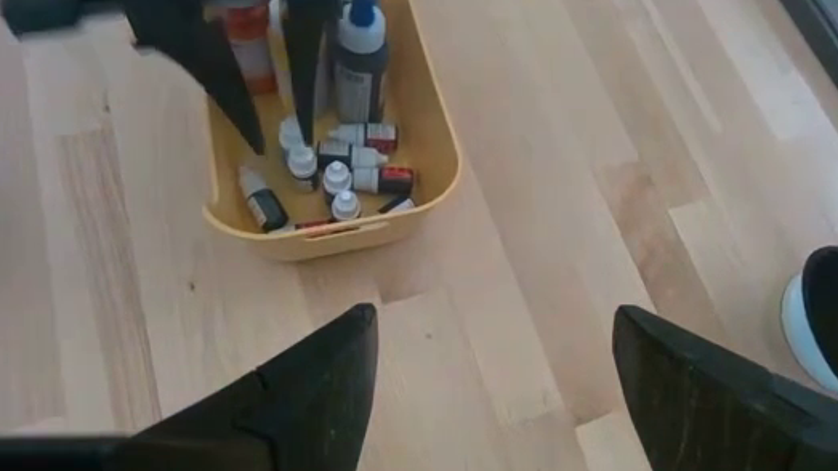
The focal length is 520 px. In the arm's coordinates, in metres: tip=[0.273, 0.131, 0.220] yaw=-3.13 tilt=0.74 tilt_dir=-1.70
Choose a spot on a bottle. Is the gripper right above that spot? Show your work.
Bottle: at (359, 53)
Where the gripper would land: (427, 409)
Error right in the image ≈ -0.052 m
Error up in the image ≈ 0.197 m
Image right, in the arm's axes = (cos(yaw), sin(yaw)) = (cos(-3.13), sin(-3.13)) = (-1.000, -0.012)
Image up, in the arm's axes = (-sin(yaw), cos(yaw)) = (0.012, -1.000)
Move = error right × image right + error up × image up = -0.052 × (-1.000, -0.012) + 0.197 × (0.012, -1.000) = (0.054, -0.196) m
Goal = tip + move = (0.273, 0.131) + (0.054, -0.196) = (0.327, -0.065) m
Length of the move = √(0.054² + (-0.196)²) = 0.203 m
Lined up (within 0.02 m)? 0.203 ≥ 0.02, so no
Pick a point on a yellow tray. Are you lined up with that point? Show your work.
Yellow tray: at (428, 154)
Where the gripper would land: (427, 409)
Error right in the image ≈ -0.006 m
Error up in the image ≈ 0.159 m
Image right, in the arm's axes = (cos(yaw), sin(yaw)) = (cos(-3.13), sin(-3.13)) = (-1.000, -0.012)
Image up, in the arm's axes = (-sin(yaw), cos(yaw)) = (0.012, -1.000)
Move = error right × image right + error up × image up = -0.006 × (-1.000, -0.012) + 0.159 × (0.012, -1.000) = (0.008, -0.159) m
Goal = tip + move = (0.273, 0.131) + (0.008, -0.159) = (0.281, -0.028) m
Length of the move = √(0.008² + (-0.159)²) = 0.159 m
Lined up (within 0.02 m)? 0.159 ≥ 0.02, so no
